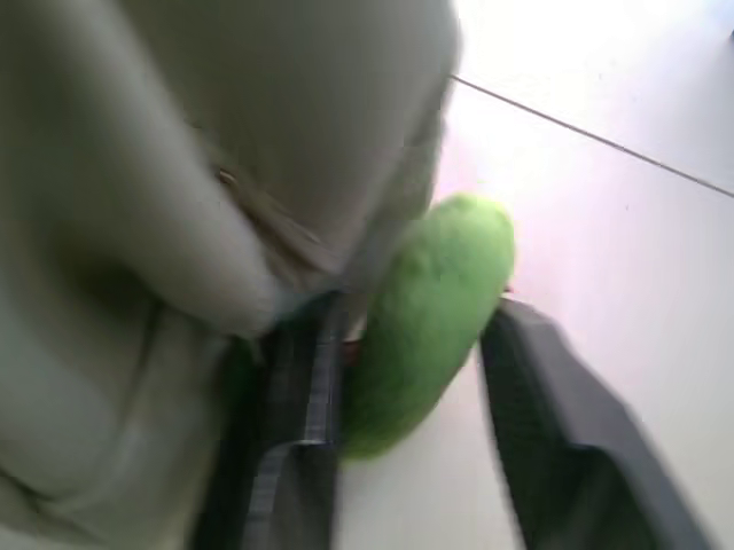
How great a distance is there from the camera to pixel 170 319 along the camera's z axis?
0.213 ft

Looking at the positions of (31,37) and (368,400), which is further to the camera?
(368,400)

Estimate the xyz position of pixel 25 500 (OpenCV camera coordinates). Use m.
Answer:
(-0.047, 0.032, 0.063)

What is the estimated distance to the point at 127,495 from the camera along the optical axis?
6.7 cm

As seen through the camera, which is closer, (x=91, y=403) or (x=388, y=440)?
(x=91, y=403)

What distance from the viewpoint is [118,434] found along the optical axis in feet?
0.210

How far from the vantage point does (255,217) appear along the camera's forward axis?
64mm

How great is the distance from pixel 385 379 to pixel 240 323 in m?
0.027

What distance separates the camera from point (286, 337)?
69mm

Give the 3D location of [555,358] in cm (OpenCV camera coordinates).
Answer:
(2.9, 1.3, 6.8)

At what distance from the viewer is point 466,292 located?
0.075 meters

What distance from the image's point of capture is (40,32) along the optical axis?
53mm

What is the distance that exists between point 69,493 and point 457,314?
0.206ft

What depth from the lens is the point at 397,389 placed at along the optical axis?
77 mm

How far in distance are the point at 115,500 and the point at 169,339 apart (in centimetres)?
2.6

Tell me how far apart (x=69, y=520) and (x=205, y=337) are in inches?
1.32

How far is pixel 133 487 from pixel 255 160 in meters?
0.052

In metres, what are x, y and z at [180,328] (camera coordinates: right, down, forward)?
(-0.026, 0.008, 0.066)

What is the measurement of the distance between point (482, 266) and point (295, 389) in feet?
0.120

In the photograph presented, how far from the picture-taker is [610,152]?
202 mm

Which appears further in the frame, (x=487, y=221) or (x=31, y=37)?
(x=487, y=221)
